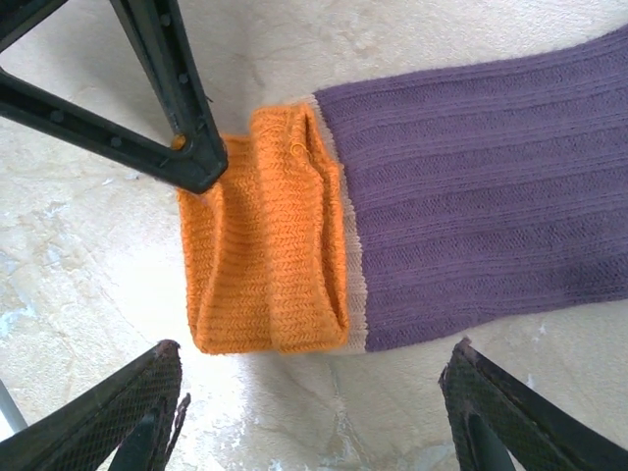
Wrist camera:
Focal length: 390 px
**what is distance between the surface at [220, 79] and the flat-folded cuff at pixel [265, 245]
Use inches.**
3.0 in

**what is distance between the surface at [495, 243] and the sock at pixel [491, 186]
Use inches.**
0.7 in

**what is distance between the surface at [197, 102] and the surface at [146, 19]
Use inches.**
1.0 in

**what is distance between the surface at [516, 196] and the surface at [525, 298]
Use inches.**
1.3 in

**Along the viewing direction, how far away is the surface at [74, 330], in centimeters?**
14.1 cm

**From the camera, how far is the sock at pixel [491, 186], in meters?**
0.125 m

